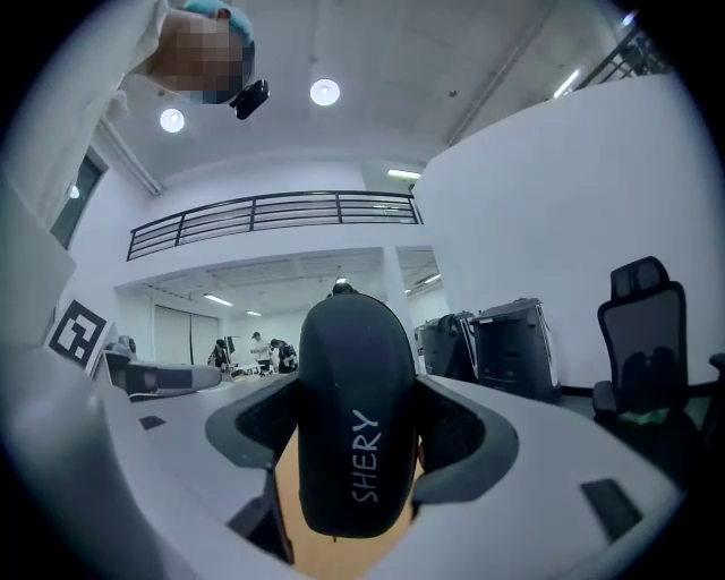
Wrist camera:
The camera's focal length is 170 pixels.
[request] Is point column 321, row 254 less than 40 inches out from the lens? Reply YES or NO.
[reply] NO
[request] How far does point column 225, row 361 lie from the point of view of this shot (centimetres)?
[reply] The depth is 252.0 centimetres.
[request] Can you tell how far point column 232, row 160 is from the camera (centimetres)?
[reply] That's 240.7 centimetres.
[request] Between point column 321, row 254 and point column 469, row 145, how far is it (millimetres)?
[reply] 2563 millimetres or so.
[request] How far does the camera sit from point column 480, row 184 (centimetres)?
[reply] Close to 167.1 centimetres.
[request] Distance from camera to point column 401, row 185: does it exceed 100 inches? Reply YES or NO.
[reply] YES
